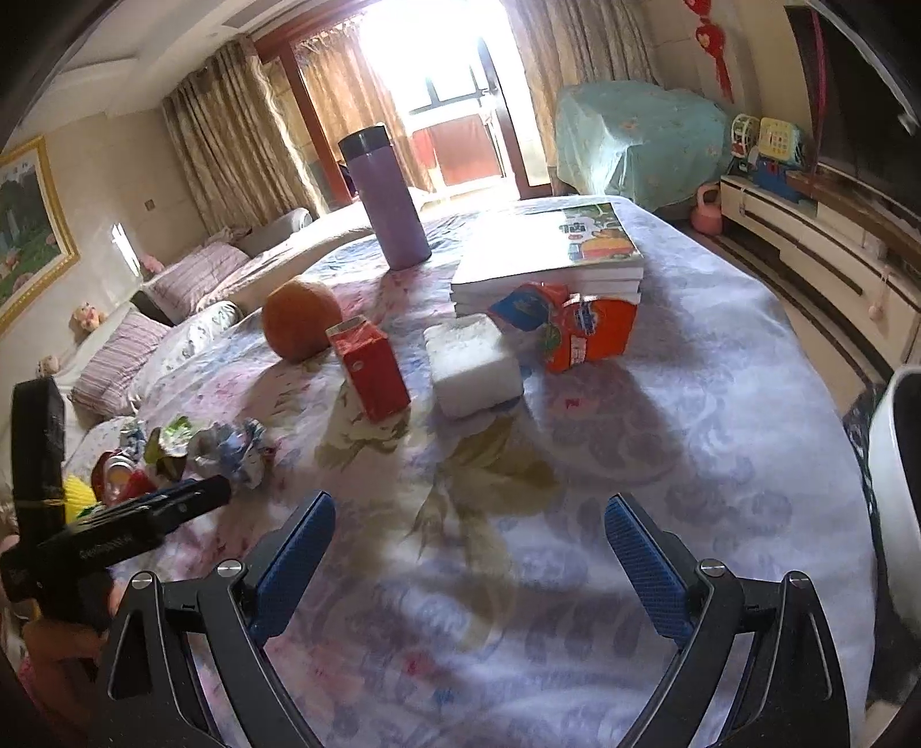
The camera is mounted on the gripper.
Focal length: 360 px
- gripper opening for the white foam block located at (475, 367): 2 in
